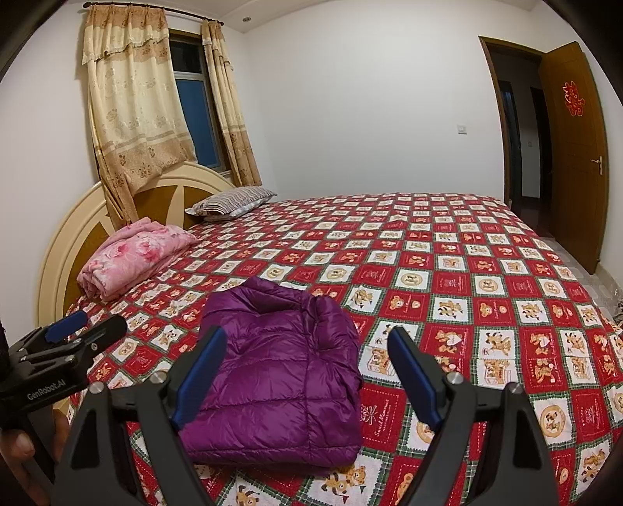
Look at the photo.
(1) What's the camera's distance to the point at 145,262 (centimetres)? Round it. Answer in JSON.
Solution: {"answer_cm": 81}
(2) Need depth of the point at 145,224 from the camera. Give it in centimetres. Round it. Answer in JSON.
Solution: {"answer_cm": 104}
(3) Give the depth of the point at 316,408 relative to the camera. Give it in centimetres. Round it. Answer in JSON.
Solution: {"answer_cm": 22}
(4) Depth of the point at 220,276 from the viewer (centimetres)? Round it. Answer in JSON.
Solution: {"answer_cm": 72}
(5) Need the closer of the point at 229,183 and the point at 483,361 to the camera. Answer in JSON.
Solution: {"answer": "point at 483,361"}
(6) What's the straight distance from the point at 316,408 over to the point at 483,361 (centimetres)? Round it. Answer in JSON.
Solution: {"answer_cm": 27}
